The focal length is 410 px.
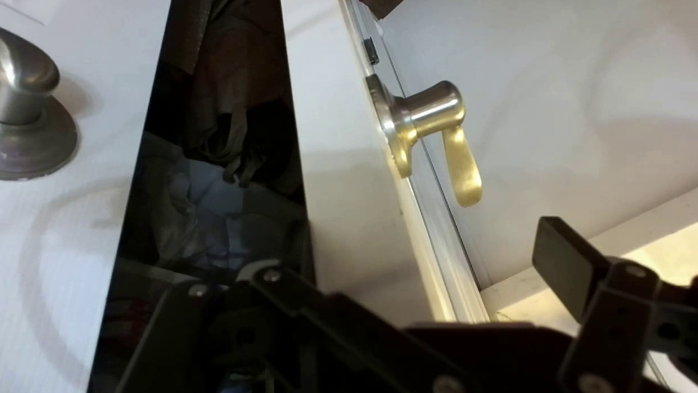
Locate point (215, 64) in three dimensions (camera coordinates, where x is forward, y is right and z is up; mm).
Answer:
(831, -268, 265)

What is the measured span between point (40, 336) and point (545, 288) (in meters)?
0.599

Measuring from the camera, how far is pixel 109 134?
251mm

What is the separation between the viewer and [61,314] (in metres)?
0.182

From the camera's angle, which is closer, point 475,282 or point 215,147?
point 475,282

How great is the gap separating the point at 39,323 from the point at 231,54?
0.750 meters

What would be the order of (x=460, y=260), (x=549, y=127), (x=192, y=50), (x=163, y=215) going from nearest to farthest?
(x=460, y=260), (x=549, y=127), (x=163, y=215), (x=192, y=50)

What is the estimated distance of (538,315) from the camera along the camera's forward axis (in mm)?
631

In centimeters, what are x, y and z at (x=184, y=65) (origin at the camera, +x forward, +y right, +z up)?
(82.5, -32.8, 26.2)

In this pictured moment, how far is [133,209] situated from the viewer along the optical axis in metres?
0.788

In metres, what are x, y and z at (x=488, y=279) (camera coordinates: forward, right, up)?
(0.672, 0.226, -0.134)

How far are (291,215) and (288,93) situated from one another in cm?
38.2

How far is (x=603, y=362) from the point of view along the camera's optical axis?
0.246 feet

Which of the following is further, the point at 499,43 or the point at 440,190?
the point at 499,43

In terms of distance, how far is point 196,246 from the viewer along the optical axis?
813mm

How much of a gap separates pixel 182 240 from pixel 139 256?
0.093m

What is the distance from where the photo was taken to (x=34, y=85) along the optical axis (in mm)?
187

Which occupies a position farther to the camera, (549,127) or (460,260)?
(549,127)

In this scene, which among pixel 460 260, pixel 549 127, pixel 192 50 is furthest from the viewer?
pixel 192 50

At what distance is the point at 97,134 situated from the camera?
0.246m

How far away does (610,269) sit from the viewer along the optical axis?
0.392 ft

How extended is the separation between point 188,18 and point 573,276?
3.051 ft
